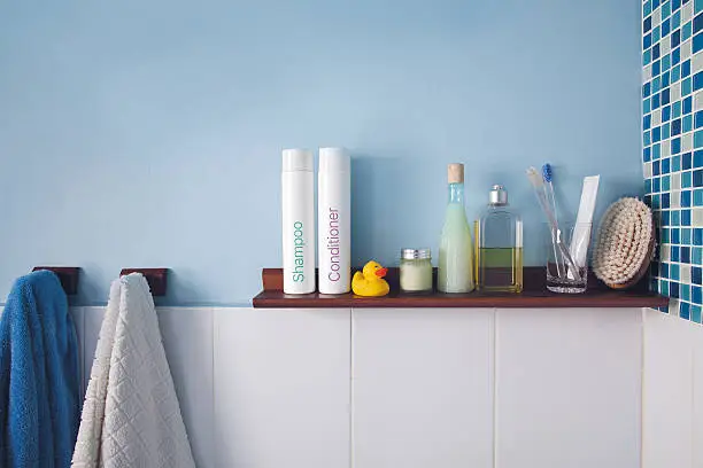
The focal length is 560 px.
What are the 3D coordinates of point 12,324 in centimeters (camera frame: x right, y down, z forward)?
(-57, 15, 93)

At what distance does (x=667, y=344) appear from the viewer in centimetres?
92

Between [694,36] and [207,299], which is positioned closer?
[694,36]

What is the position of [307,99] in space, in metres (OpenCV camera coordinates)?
(-0.08, -0.24, 1.01)

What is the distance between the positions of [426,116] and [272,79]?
29 cm

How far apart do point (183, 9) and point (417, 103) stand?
0.46 meters

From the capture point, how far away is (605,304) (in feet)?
2.89

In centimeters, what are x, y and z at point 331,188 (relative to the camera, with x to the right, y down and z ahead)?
(-3, -8, 93)

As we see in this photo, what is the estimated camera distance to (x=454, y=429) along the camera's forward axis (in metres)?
1.00

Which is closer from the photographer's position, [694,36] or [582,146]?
[694,36]

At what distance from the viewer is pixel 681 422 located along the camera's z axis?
0.88m

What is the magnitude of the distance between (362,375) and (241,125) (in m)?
0.51

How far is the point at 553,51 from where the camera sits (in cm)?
100

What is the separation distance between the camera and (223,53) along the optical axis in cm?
102

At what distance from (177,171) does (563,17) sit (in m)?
0.75

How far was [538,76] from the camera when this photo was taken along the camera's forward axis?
100cm

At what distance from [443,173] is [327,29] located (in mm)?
336

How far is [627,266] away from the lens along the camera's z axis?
2.99 feet

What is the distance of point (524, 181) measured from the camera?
100 cm

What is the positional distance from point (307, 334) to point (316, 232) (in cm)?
19
